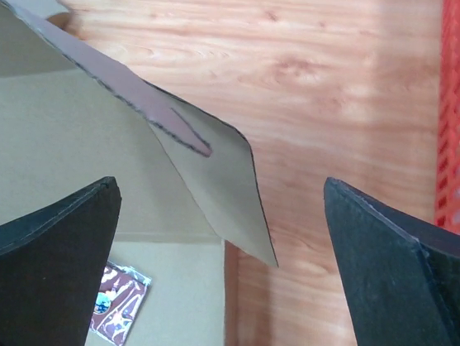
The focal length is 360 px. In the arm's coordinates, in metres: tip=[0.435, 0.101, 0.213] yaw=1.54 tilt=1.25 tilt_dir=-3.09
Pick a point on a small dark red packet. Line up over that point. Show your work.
Small dark red packet: at (125, 283)
Going straight down, the gripper lands at: (269, 237)
Gap right in the image ≈ -0.143 m
Gap up in the image ≈ -0.040 m
Image right, in the arm's axes = (cos(yaw), sin(yaw)) = (cos(1.54), sin(1.54)) = (0.031, 1.000)
Image up, in the arm's axes = (-sin(yaw), cos(yaw)) = (-1.000, 0.031)
Move = gap right × image right + gap up × image up = -0.143 × (0.031, 1.000) + (-0.040) × (-1.000, 0.031) = (0.036, -0.144) m
Goal = tip + move = (0.435, 0.101) + (0.036, -0.144) = (0.471, -0.043) m
Distance to move = √(0.036² + (-0.144)²) = 0.148 m
Lined up before the move (within 0.02 m)? 0.148 ≥ 0.02, so no
